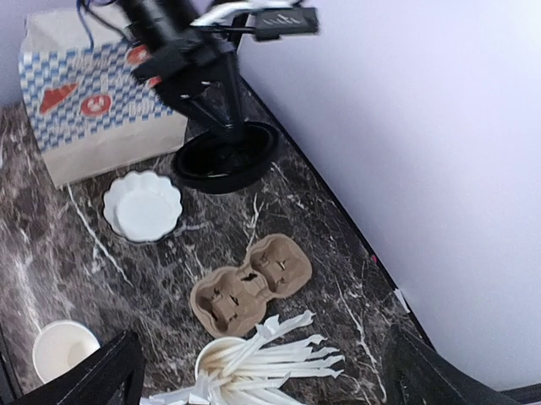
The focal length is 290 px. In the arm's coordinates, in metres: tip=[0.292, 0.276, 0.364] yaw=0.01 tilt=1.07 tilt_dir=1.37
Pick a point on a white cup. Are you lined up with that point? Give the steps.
White cup: at (64, 342)
Spot straight below the gripper: (178, 363)
Error right in the image ~ -0.147 m
Error up in the image ~ -0.002 m
Image right, in the arm's axes = (cos(yaw), sin(yaw)) = (cos(0.01), sin(0.01)) = (1.000, 0.010)
Image up, in the arm's axes = (-sin(yaw), cos(yaw)) = (-0.010, 1.000)
Move = error right * image right + error up * image up = -0.147 * (1.000, 0.010) + (-0.002) * (-0.010, 1.000) = (-0.147, -0.003) m
New position = tip + move = (0.292, 0.276) + (-0.147, -0.003) = (0.145, 0.273) m
Distance to move = sqrt((-0.147)**2 + (-0.003)**2) = 0.147 m
Lined up (within 0.02 m)? 0.147 >= 0.02, so no
